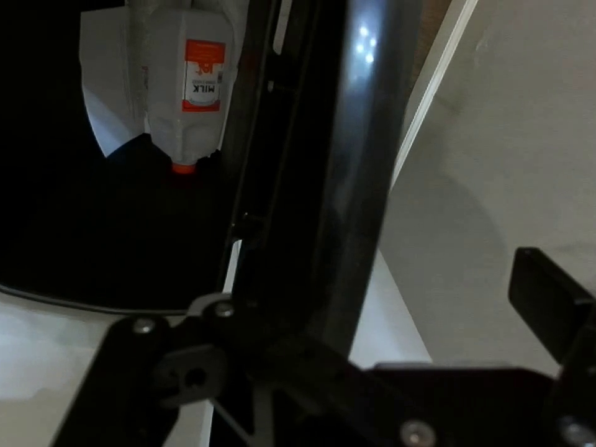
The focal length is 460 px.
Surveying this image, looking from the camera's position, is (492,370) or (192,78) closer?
(492,370)

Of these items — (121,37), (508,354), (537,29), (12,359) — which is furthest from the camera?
(121,37)

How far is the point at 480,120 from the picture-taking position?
0.696 metres

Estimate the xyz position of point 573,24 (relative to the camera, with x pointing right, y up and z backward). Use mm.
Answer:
(338, 244, -554)

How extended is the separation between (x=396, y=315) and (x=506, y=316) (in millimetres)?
200

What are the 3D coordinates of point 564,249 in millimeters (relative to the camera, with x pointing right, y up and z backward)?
(289, -28, -489)

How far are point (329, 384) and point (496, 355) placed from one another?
541mm

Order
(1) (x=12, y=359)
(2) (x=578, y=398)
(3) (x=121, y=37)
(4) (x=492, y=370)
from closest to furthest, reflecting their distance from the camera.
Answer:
(2) (x=578, y=398), (4) (x=492, y=370), (1) (x=12, y=359), (3) (x=121, y=37)

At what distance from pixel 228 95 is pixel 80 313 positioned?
0.375 meters

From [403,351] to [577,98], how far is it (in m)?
0.394

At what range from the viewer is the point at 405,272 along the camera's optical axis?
31.81 inches

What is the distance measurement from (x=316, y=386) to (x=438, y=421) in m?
0.022

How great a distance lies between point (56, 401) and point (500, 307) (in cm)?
50.0

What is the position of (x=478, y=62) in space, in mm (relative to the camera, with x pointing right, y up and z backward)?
(297, 266, -746)

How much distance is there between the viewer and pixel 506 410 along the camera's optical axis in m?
0.084

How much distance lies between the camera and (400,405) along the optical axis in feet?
0.243

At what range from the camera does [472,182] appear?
68.1 cm

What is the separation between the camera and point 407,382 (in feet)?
0.302

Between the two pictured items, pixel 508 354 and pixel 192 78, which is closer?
pixel 508 354

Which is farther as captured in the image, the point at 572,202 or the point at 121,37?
the point at 121,37

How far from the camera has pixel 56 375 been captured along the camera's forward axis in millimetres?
454

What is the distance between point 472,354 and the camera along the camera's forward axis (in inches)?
23.30

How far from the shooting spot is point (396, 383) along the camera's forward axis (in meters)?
0.092
